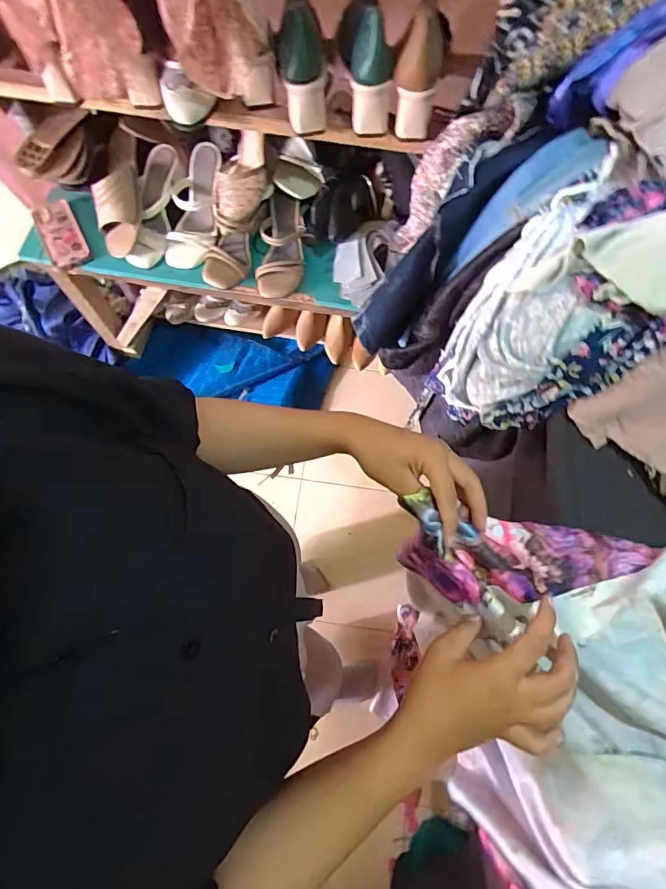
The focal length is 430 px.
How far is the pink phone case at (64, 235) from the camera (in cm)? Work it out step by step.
Opposite edges: (45, 203), (75, 267)
True size ≈ 14.3 cm
Size in the image = √((75 - 45)² + (267 - 203)²) = 71 px
Depth = focal length × true size / size in the image = 430 × 14.3 / 71 = 86.6 cm
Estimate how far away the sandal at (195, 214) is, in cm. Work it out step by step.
Opposite edges: (204, 142), (187, 270)
True size ≈ 25.2 cm
Size in the image = √((204 - 187)² + (270 - 142)²) = 129 px
Depth = focal length × true size / size in the image = 430 × 25.2 / 129 = 84.0 cm
